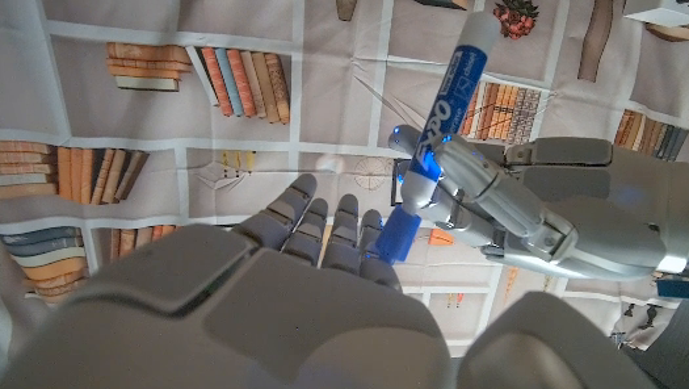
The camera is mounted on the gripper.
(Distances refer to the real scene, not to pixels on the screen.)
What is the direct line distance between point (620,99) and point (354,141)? 607 millimetres
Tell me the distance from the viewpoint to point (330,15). 502 millimetres
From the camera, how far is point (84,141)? 522 millimetres
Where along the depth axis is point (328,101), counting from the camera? 541 millimetres
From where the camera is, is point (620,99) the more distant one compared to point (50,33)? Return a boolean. true
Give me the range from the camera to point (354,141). 567 millimetres
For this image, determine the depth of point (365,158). 579 millimetres
